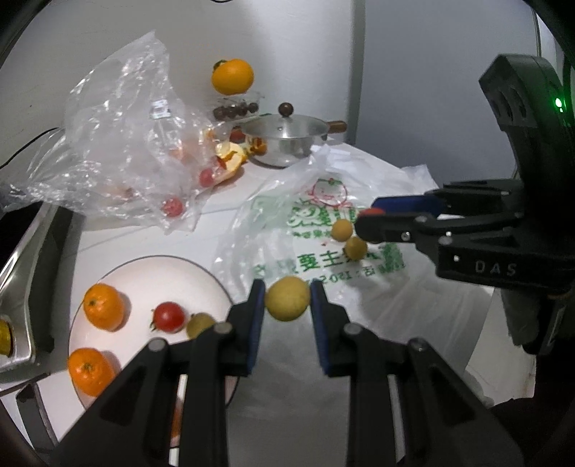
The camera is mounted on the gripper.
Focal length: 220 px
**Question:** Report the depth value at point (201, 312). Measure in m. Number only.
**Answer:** 0.159

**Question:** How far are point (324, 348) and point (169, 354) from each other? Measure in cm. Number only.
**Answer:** 5.8

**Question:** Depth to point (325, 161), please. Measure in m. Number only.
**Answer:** 0.258

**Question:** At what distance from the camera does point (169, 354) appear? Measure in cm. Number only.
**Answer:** 6.4

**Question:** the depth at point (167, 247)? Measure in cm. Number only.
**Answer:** 24.4

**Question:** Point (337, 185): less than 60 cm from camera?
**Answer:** Yes.

